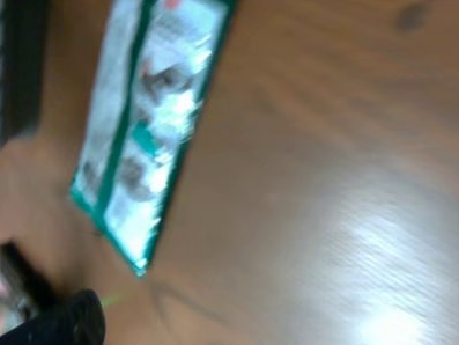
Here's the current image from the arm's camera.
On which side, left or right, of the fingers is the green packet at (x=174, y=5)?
left

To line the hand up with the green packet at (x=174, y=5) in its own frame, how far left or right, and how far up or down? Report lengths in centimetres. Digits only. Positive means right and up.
-8.2, 7.2

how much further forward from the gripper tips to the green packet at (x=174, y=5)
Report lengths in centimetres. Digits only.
23.3

